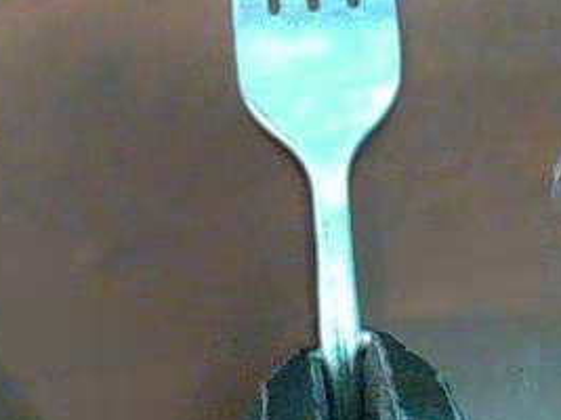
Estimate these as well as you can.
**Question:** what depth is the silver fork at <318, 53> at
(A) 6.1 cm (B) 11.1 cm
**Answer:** B

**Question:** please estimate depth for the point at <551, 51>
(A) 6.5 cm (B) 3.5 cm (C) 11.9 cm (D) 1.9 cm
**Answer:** C

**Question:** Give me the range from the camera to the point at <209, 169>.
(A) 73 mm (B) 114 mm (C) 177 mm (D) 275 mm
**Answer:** B

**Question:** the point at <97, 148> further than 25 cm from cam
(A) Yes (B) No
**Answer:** B

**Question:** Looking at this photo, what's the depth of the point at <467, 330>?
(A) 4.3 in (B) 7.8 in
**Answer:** A

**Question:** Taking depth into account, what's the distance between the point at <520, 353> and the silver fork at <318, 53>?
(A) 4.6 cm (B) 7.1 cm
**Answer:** A

